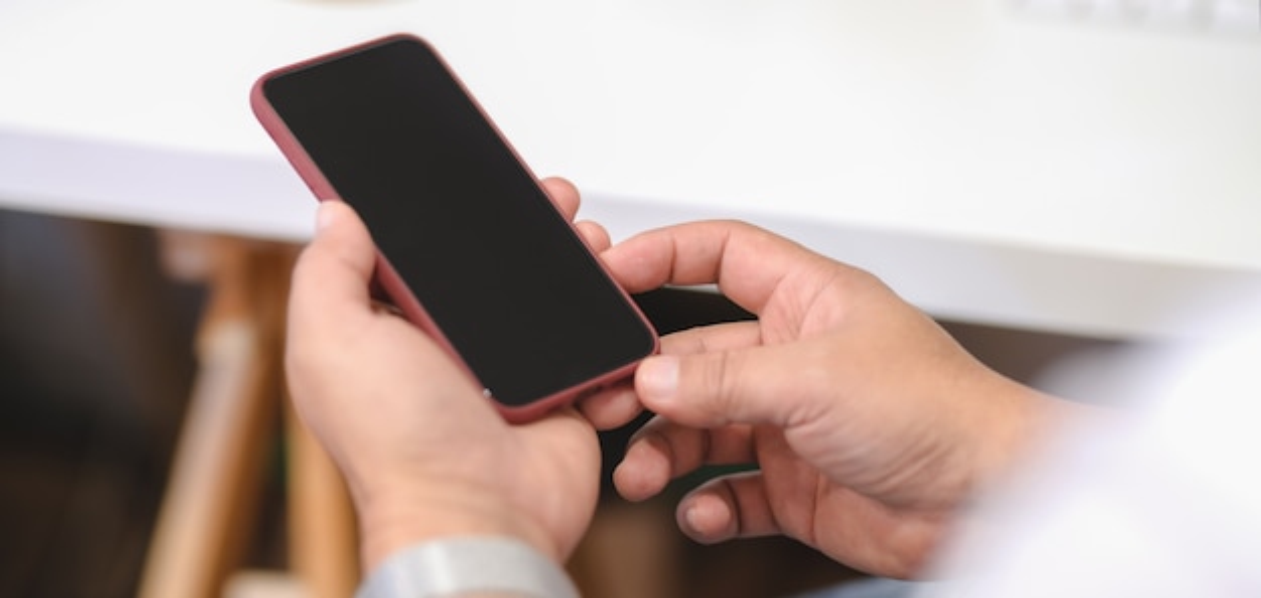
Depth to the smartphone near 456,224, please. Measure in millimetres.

630 mm

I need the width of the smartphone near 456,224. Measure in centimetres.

6.1 cm

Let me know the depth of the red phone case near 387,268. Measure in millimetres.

604 mm

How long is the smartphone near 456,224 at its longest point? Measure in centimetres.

14.3 cm

